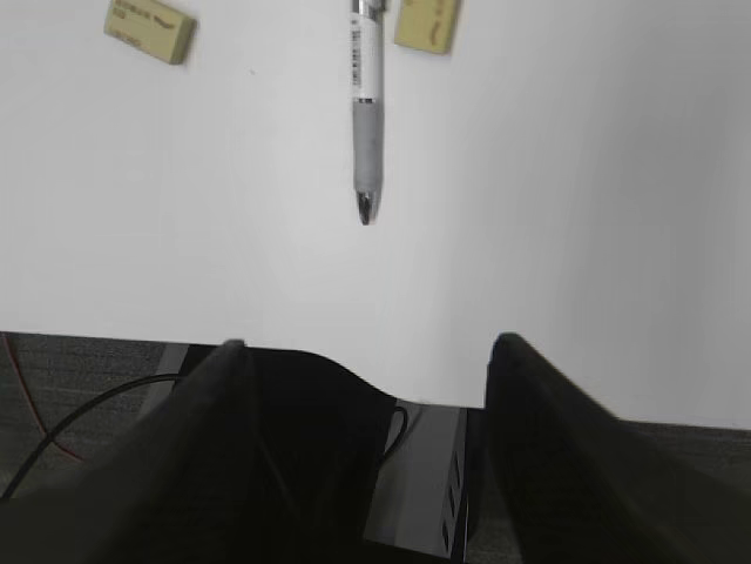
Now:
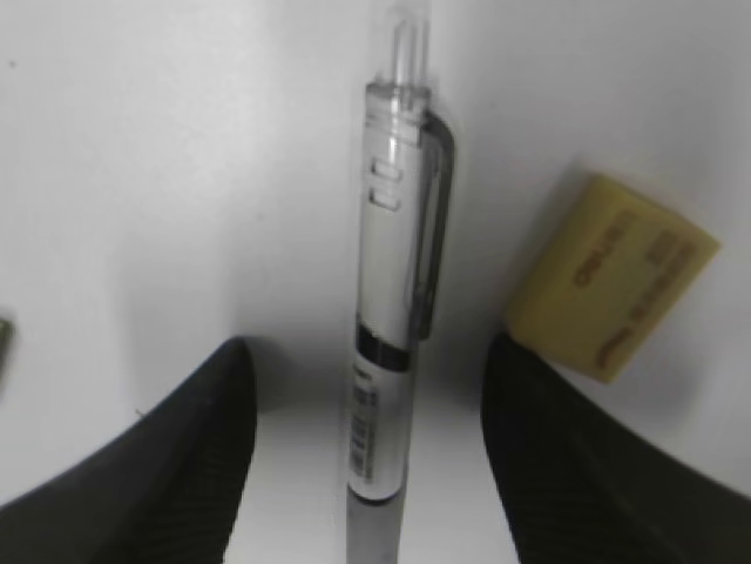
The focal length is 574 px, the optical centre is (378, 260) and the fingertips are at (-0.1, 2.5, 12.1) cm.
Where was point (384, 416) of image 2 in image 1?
[366, 46]
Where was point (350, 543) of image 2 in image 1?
[354, 130]
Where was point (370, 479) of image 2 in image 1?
[360, 85]
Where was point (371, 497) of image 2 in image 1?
[361, 97]
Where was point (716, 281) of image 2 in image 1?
out of view
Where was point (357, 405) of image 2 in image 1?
[352, 42]
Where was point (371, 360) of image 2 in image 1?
[357, 12]
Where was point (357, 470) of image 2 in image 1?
[354, 82]
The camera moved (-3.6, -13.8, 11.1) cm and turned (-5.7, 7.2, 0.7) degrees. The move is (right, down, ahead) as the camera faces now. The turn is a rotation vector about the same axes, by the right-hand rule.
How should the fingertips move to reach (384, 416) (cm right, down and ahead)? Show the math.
Match in image 1: (366, 46)
Lens distortion: small
Corrected for the turn = (366, 46) rotated by (5.7, -7.2, -0.7) degrees = (288, -24)
Disparity in y = -24 - 416 = -440 px
Pixels from centre = -24 - 260 = -284 px
Depth = (focal length * move down - pixels from centre * move ahead) / disparity = (574 * (-13.8) - (-284) * 11.1) / (-440) = (-7921.2 - (-3152.4)) / (-440) = -4768.8 / (-440) = 10.8 cm
Right of the camera = (x - centre x) * depth / focal length = (384 - 378) * 10.8 / 574 = 0.1 cm
Down from the camera = (y - centre y) * depth / focal length = (416 - 260) * 10.8 / 574 = 2.9 cm
From the fingertips = (right, down, depth) - fingertips = (0.1, 2.9, 10.8) - (-0.1, 2.5, 12.1) = (0.2, 0.4, -1.3) cm
Between the fingers? yes
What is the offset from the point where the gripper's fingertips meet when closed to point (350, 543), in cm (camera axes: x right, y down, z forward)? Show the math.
Match in image 1: (354, 130)
Lens distortion: small
Corrected for the turn = (354, 130) rotated by (5.7, -7.2, -0.7) degrees = (277, 67)
Disparity in y = 67 - 543 = -476 px
Pixels from centre = 67 - 260 = -193 px
Depth = (focal length * move down - pixels from centre * move ahead) / disparity = (574 * (-13.8) - (-193) * 11.1) / (-476) = (-7921.2 - (-2142.3)) / (-476) = -5778.9 / (-476) = 12.1 cm
Right of the camera = (x - centre x) * depth / focal length = (350 - 378) * 12.1 / 574 = -0.6 cm
Down from the camera = (y - centre y) * depth / focal length = (543 - 260) * 12.1 / 574 = 6.0 cm
From the fingertips = (right, down, depth) - fingertips = (-0.6, 6.0, 12.1) - (-0.1, 2.5, 12.1) = (-0.5, 3.5, 0.0) cm
Between the fingers? no
